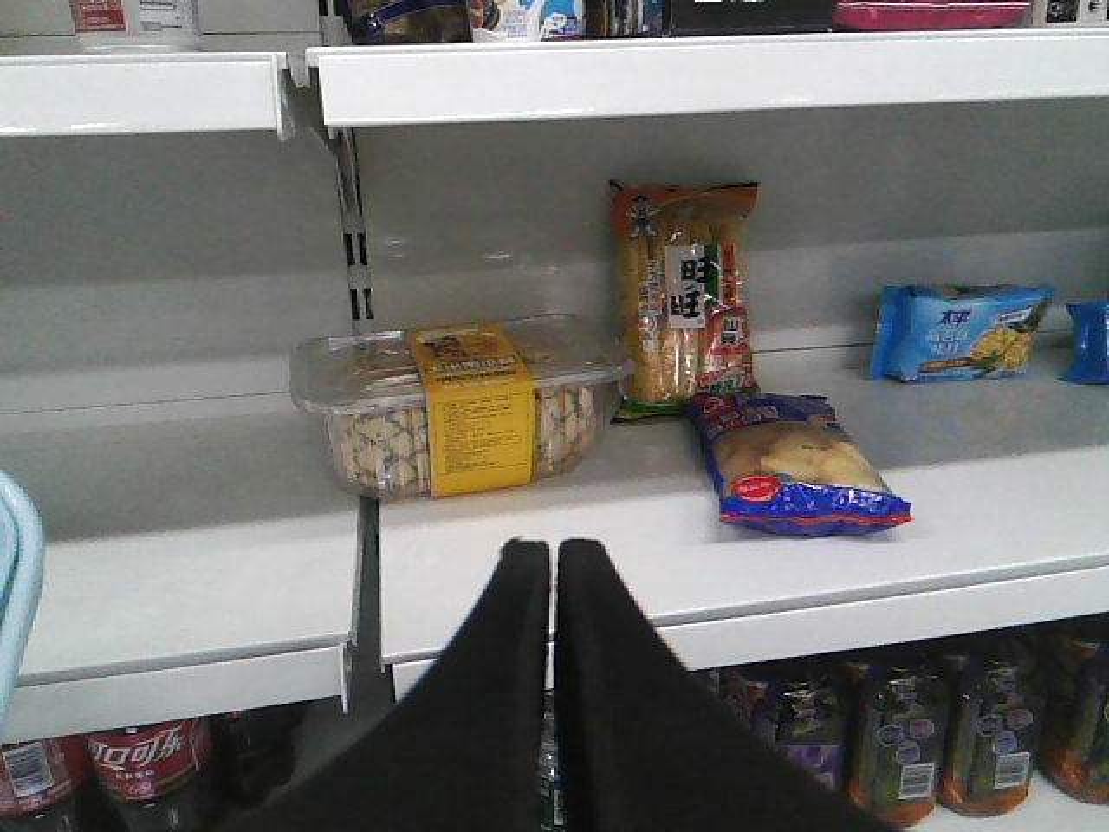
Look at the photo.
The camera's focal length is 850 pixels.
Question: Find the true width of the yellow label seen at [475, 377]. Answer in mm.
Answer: I'd estimate 73 millimetres.

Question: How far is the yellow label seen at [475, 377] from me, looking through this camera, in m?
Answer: Looks like 0.594 metres.

